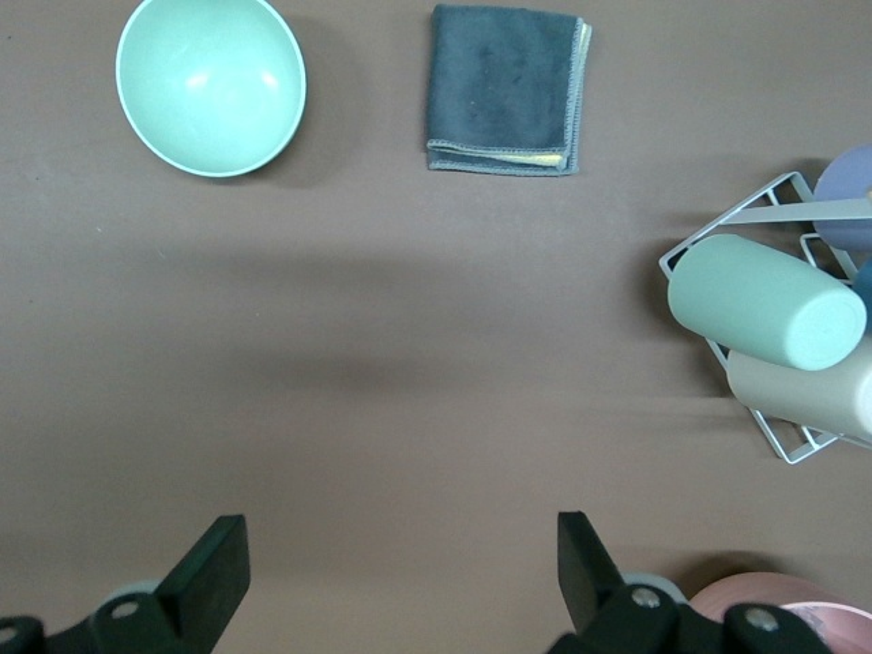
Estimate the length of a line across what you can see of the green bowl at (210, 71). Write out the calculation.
Real size ≈ 13.2 cm
Opposite edges: (117, 88), (305, 88)
Size in the image = 305 - 117 = 188 px
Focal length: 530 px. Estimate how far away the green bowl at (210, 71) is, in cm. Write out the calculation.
Distance = focal length · real size / size in the image = 530 · 13.2 / 188 = 37.2 cm
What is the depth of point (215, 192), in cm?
44.4
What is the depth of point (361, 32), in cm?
42.2
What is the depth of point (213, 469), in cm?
49.0
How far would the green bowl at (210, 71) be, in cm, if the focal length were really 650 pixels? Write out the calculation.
Distance = focal length · real size / size in the image = 650 · 13.2 / 188 = 45.6 cm
